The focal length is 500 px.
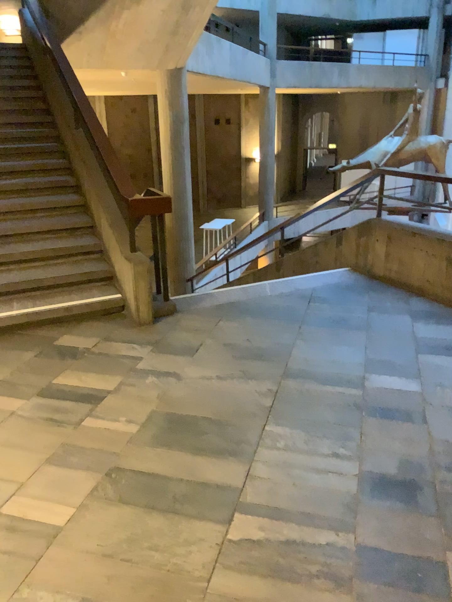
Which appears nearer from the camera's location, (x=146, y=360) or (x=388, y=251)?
(x=146, y=360)

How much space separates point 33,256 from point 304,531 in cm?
322

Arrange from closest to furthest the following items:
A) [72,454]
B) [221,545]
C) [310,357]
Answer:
1. [221,545]
2. [72,454]
3. [310,357]

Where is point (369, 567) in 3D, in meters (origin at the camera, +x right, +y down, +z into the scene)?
(0.49, 0.92, 1.68)

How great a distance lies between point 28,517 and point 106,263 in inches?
97.0

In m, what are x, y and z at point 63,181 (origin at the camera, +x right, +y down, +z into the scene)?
(-1.57, -1.10, 4.85)

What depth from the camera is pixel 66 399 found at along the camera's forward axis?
2.73 metres

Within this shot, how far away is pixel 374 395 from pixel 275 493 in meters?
0.94

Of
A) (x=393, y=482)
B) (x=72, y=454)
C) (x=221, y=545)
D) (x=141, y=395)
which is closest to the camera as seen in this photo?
(x=221, y=545)

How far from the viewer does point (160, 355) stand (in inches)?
127

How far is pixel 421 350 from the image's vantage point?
10.3ft

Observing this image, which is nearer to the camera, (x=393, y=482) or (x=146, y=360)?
(x=393, y=482)

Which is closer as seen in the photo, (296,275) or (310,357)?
(310,357)

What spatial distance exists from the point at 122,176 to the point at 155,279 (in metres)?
0.81

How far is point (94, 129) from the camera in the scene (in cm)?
436

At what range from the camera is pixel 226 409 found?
2619mm

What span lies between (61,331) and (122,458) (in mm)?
1591

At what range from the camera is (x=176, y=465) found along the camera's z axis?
86.1 inches

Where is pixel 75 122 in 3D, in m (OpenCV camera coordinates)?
(-1.37, -1.58, 4.59)

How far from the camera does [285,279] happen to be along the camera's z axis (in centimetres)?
460

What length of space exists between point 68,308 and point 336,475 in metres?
2.45

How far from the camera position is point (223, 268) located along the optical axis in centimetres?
488

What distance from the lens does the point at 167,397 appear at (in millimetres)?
2742
